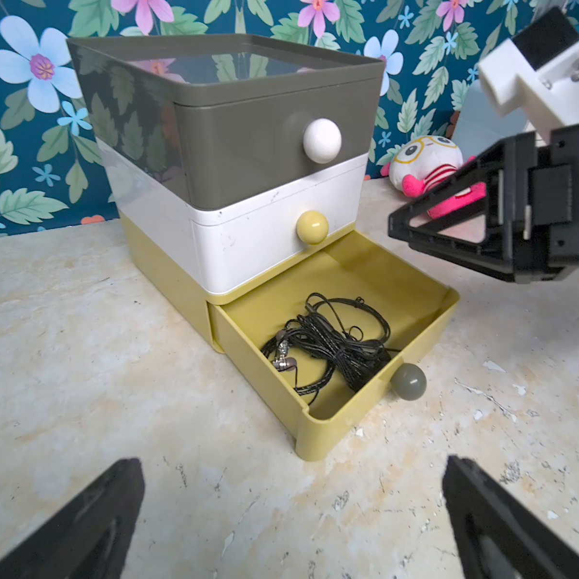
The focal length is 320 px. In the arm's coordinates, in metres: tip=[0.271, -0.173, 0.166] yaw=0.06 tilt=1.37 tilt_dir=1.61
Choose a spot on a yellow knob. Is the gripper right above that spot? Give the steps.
Yellow knob: pixel (312, 222)
Spot straight below the gripper: below the image
Offset right in the image ≈ 0.014 m
Offset up in the image ≈ 0.210 m
Image right, in the arm's axes = (cos(yaw), sin(yaw)) = (cos(0.06), sin(0.06)) = (0.998, 0.060)
Image up, in the arm's axes = (-sin(yaw), cos(yaw)) = (-0.060, 0.998)
Move = offset right × image right + offset up × image up = 0.014 × (0.998, 0.060) + 0.210 × (-0.060, 0.998) = (0.001, 0.210) m
Target = tip + move = (0.271, -0.173) + (0.001, 0.210) = (0.272, 0.037) m
Length of the move = √(0.001² + 0.210²) = 0.210 m
Lined up (within 0.02 m)? 0.210 ≥ 0.02, so no
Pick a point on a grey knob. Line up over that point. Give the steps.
Grey knob: pixel (409, 380)
Spot straight below the gripper: below the image
Offset right in the image ≈ 0.095 m
Offset up in the image ≈ 0.118 m
Image right, in the arm's axes = (cos(yaw), sin(yaw)) = (cos(0.06), sin(0.06)) = (0.998, 0.060)
Image up, in the arm's axes = (-sin(yaw), cos(yaw)) = (-0.060, 0.998)
Move = offset right × image right + offset up × image up = 0.095 × (0.998, 0.060) + 0.118 × (-0.060, 0.998) = (0.088, 0.123) m
Target = tip + move = (0.271, -0.173) + (0.088, 0.123) = (0.359, -0.050) m
Length of the move = √(0.088² + 0.123²) = 0.151 m
Already lined up (within 0.02 m)? 0.151 ≥ 0.02, so no
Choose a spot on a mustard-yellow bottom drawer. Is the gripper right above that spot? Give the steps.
Mustard-yellow bottom drawer: pixel (351, 270)
Spot straight below the gripper: below the image
Offset right in the image ≈ 0.072 m
Offset up in the image ≈ 0.282 m
Image right, in the arm's axes = (cos(yaw), sin(yaw)) = (cos(0.06), sin(0.06)) = (0.998, 0.060)
Image up, in the arm's axes = (-sin(yaw), cos(yaw)) = (-0.060, 0.998)
Move = offset right × image right + offset up × image up = 0.072 × (0.998, 0.060) + 0.282 × (-0.060, 0.998) = (0.055, 0.286) m
Target = tip + move = (0.271, -0.173) + (0.055, 0.286) = (0.326, 0.113) m
Length of the move = √(0.055² + 0.286²) = 0.291 m
Lined up (within 0.02 m)? 0.291 ≥ 0.02, so no
